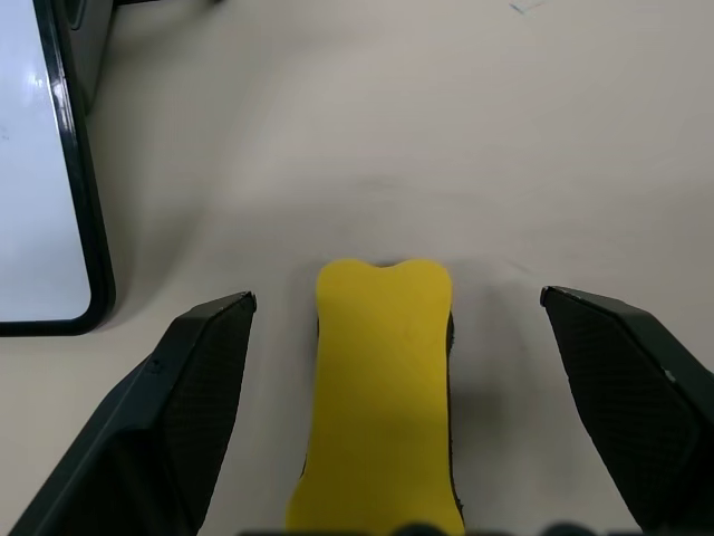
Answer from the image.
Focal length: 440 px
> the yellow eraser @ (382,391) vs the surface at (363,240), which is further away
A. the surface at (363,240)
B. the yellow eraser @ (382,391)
A.
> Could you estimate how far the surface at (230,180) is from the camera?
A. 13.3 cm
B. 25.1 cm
A.
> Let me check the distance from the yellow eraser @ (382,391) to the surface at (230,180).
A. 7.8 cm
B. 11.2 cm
A.
